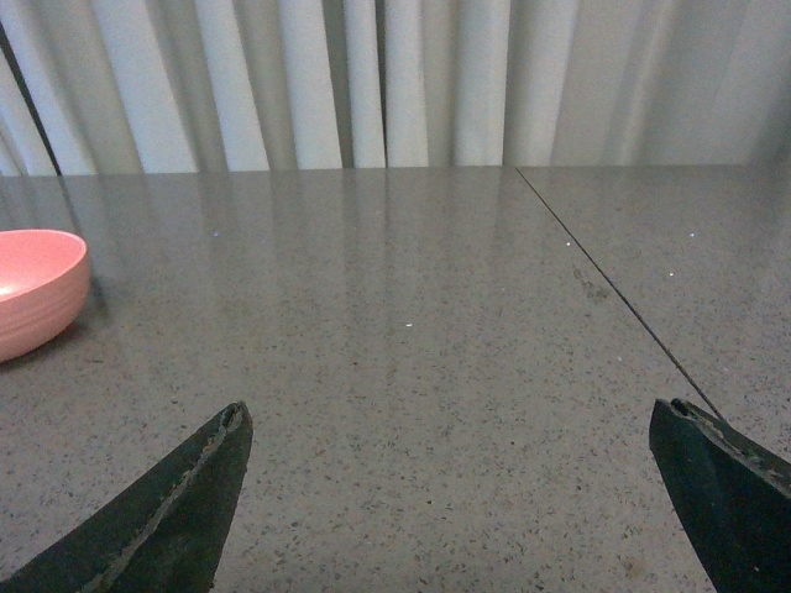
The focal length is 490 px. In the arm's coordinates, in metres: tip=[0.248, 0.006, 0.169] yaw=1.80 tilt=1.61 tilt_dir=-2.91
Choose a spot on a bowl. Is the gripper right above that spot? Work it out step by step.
Bowl: at (30, 289)
Where the gripper would land: below the image
Offset right in the image ≈ -0.230 m
Offset up in the image ≈ 0.182 m
Image right, in the arm's axes = (cos(yaw), sin(yaw)) = (cos(1.80), sin(1.80)) = (-0.227, 0.974)
Image up, in the arm's axes = (-sin(yaw), cos(yaw)) = (-0.974, -0.227)
Move = offset right · image right + offset up · image up = -0.230 · (-0.227, 0.974) + 0.182 · (-0.974, -0.227) = (-0.125, -0.265) m
Goal = tip + move = (0.248, 0.006) + (-0.125, -0.265) = (0.123, -0.259) m
Length of the move = √((-0.125)² + (-0.265)²) = 0.293 m
Lined up (within 0.02 m)? 0.293 ≥ 0.02, so no
